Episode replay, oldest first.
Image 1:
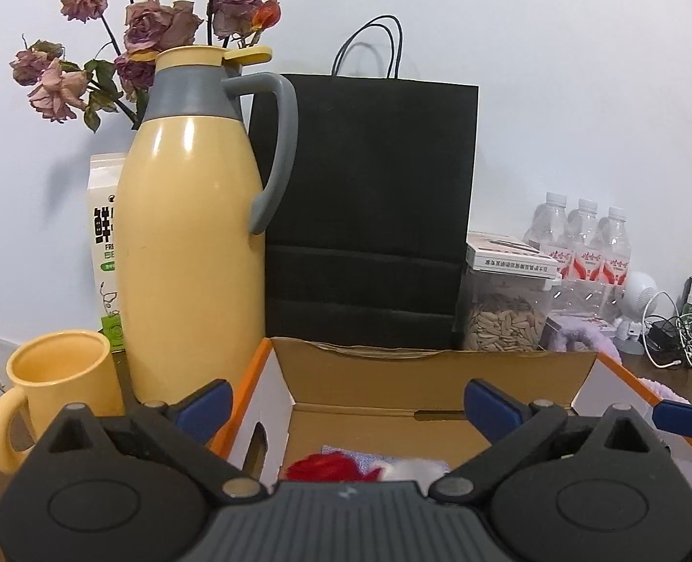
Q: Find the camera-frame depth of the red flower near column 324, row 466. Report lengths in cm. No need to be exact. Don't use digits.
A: Sixteen centimetres.
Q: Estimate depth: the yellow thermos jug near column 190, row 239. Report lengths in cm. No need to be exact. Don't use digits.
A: Twenty-five centimetres.
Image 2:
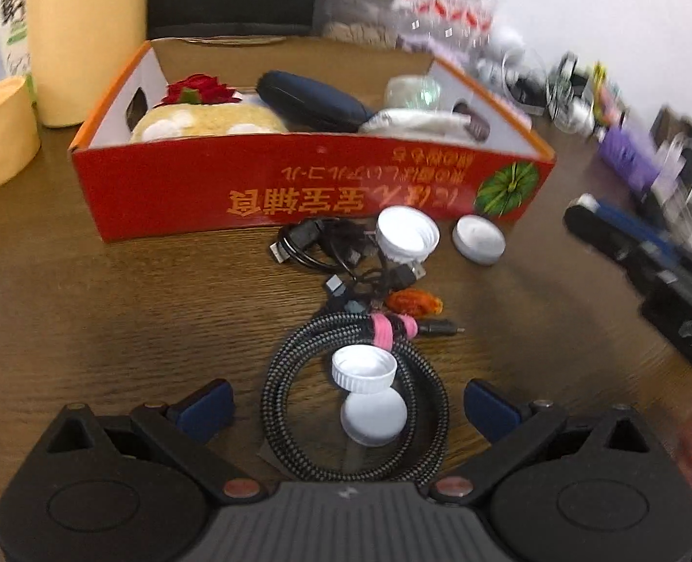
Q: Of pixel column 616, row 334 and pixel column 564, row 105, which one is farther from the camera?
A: Pixel column 564, row 105.
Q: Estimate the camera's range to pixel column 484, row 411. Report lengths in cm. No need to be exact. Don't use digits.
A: Twelve centimetres.
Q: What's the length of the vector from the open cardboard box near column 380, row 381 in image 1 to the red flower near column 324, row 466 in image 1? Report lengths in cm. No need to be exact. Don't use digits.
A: Fifteen centimetres.
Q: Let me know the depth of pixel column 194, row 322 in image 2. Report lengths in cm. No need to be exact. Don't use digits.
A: Eighteen centimetres.
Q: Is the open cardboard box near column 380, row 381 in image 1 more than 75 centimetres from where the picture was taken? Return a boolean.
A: False
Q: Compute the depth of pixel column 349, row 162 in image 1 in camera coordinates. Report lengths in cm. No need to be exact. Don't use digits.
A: Thirty-eight centimetres.
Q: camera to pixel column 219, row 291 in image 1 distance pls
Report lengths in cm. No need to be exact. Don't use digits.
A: Twenty-seven centimetres.
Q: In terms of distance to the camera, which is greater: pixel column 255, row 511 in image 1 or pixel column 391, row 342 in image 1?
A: Pixel column 391, row 342 in image 1.
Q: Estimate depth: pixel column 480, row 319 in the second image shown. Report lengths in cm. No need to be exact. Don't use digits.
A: Twenty-two centimetres.
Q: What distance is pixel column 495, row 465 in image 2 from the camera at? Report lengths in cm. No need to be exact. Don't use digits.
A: Six centimetres.
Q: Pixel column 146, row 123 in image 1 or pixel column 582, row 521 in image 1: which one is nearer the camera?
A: Pixel column 582, row 521 in image 1.
